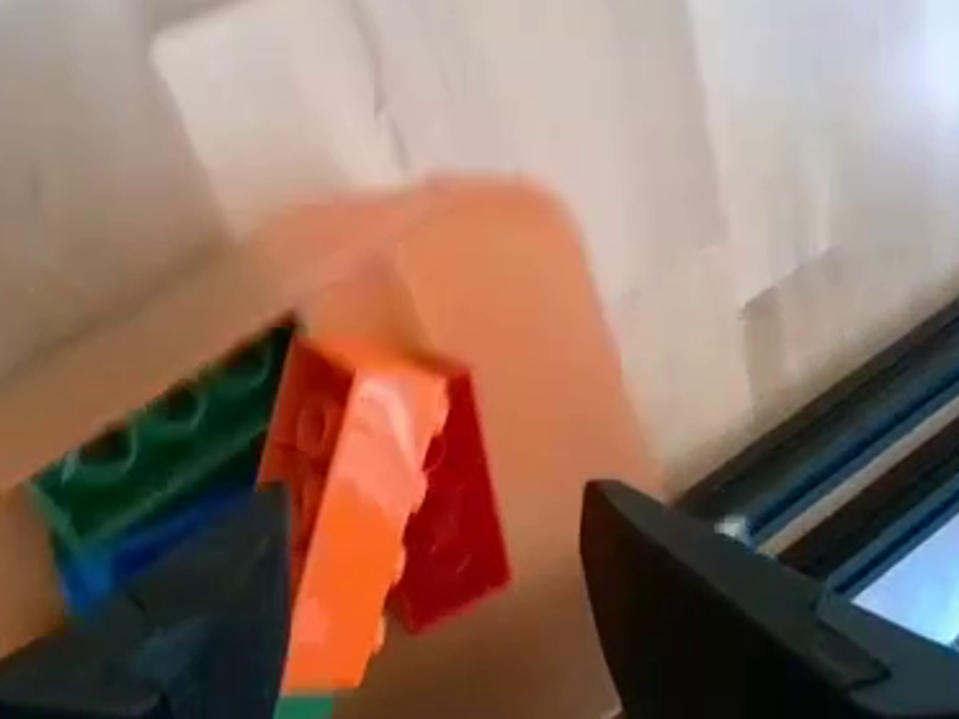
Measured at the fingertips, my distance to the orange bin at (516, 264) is 5.0 inches.
